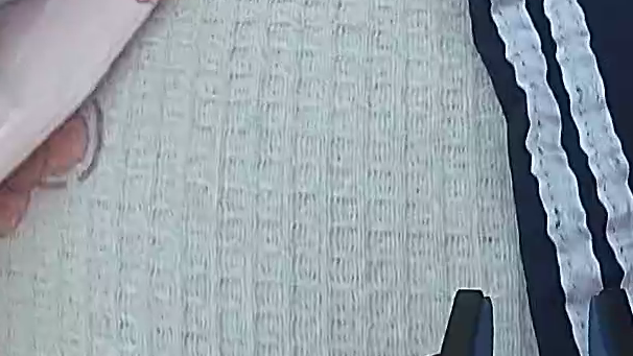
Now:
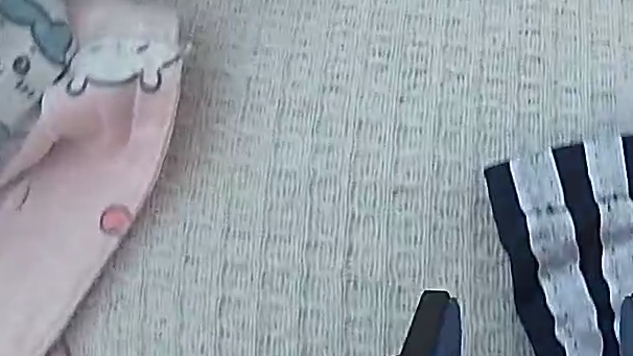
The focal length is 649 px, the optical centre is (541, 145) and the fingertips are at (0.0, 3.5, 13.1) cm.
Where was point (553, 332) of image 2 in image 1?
[503, 54]
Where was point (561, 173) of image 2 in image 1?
out of view
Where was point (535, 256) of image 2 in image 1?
out of view
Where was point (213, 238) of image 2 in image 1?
[228, 3]
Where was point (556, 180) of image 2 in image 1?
out of view
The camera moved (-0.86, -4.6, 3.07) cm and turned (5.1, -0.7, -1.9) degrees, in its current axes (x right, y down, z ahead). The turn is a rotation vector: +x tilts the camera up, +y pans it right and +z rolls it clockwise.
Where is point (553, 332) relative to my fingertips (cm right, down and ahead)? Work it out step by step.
Same point in image 1: (503, 54)
Lens distortion: small
With the camera's turn undone = (503, 54) rotated by (-5.1, 0.7, 1.9) degrees = (513, 111)
Shift in y = 111 - 332 = -221 px
Pixels from centre = 111 - 145 = -34 px
Depth = (focal length × move down - pixels from centre × move ahead) / shift = (649 × (-4.6) - (-34) × 3.07) / (-221) = (-2985.4 - (-104.38)) / (-221) = -2881.02 / (-221) = 13.0 cm
Right of the camera = (x - centre x) × depth / focal length = (553 - 541) × 13.0 / 649 = 0.2 cm
Down from the camera = (y - centre y) × depth / focal length = (332 - 145) × 13.0 / 649 = 3.7 cm
From the fingertips = (right, down, depth) - fingertips = (0.2, 3.7, 13.0) - (0.0, 3.5, 13.1) = (0.2, 0.2, -0.1) cm
If I closed now, would that point be between the fingertips? yes
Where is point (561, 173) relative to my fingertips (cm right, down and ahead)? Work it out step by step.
Same point in image 1: out of view, so can't triangulate
Depth by eye ≈ 14.6 cm
Right of the camera = (x - centre x) × depth / focal length = (561 - 541) × 14.6 / 649 = 0.4 cm
Down from the camera = (y - centre y) × depth / focal length = (173 - 145) × 14.6 / 649 = 0.6 cm
From the fingertips = (right, down, depth) - fingertips = (0.4, 0.6, 14.6) - (0.0, 3.5, 13.1) = (0.4, -2.9, 1.5) cm
If I closed now, would that point be between the fingertips? no
